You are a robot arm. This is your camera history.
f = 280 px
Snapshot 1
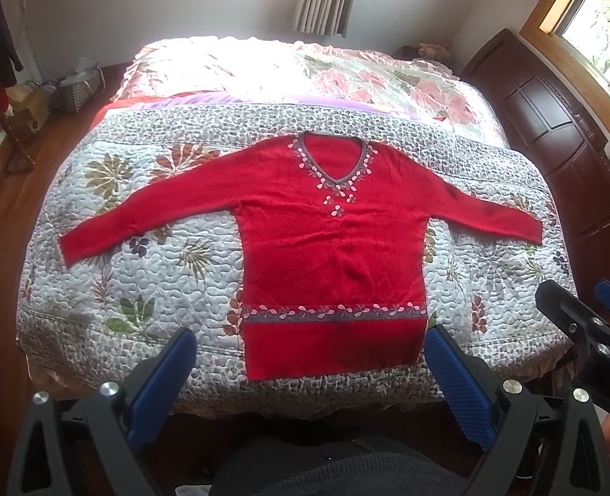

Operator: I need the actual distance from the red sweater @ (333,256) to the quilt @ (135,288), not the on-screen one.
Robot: Estimated: 40.9 centimetres.
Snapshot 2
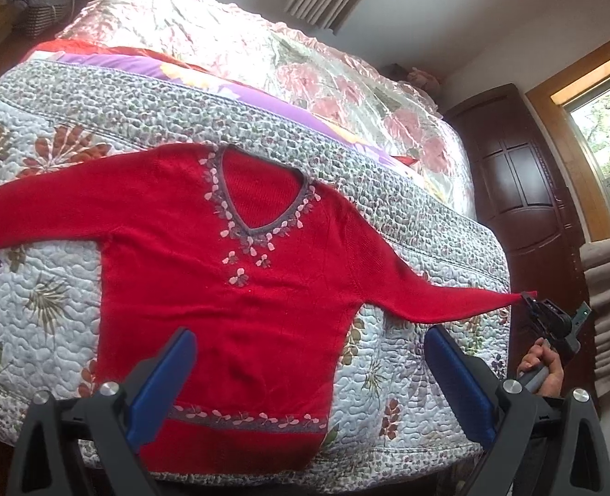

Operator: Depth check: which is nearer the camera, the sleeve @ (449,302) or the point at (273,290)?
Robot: The point at (273,290) is closer.
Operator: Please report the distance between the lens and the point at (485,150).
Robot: Close to 116.4 centimetres.
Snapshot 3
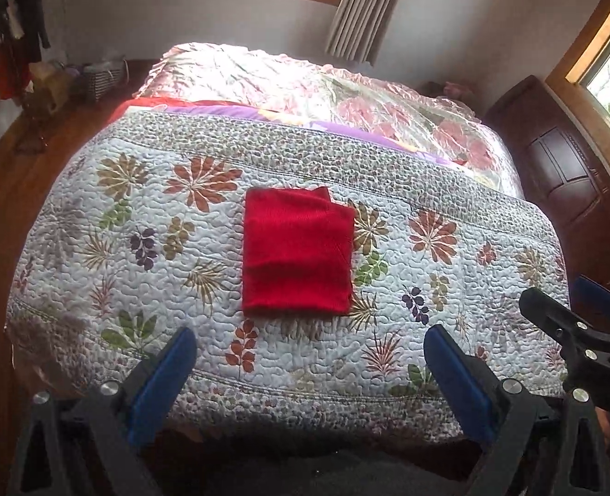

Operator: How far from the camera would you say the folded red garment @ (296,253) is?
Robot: Around 57.4 centimetres.
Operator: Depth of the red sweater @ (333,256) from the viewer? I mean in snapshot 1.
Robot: Around 56.9 centimetres.
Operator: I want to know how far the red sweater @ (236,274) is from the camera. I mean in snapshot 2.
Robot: Around 42.5 centimetres.
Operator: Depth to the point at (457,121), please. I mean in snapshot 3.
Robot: I'd estimate 123.8 centimetres.
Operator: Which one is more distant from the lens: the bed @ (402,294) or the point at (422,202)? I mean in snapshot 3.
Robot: My answer is the point at (422,202).
